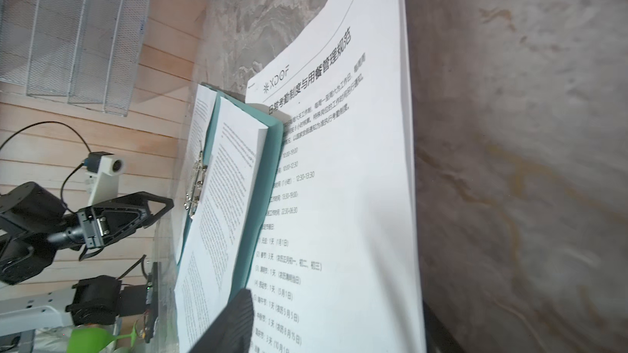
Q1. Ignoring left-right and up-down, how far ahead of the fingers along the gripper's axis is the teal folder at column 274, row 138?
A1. 4.9 inches

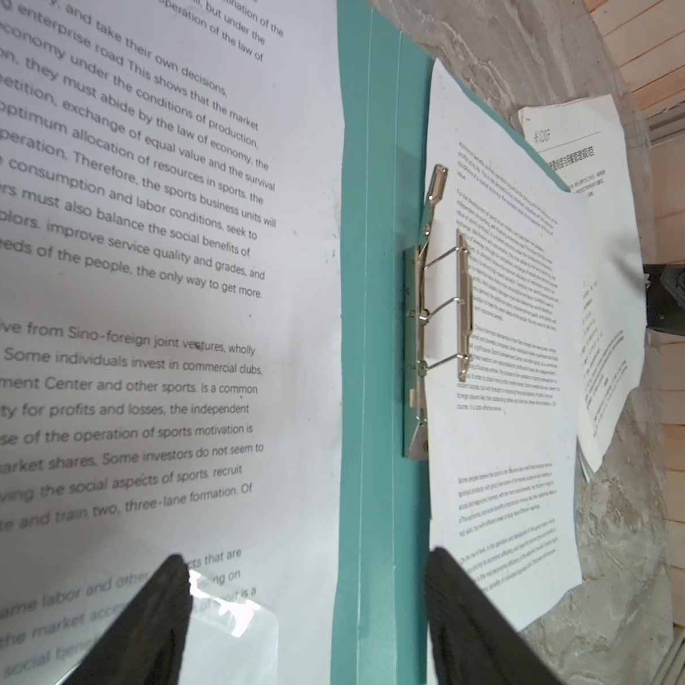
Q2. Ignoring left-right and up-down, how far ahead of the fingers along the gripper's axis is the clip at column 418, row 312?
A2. 4.4 inches

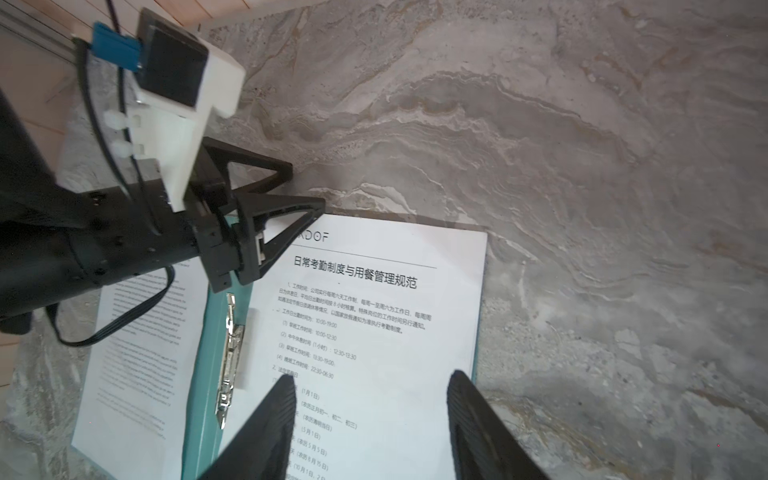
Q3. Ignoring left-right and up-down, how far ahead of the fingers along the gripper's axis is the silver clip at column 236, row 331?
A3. 5.7 inches

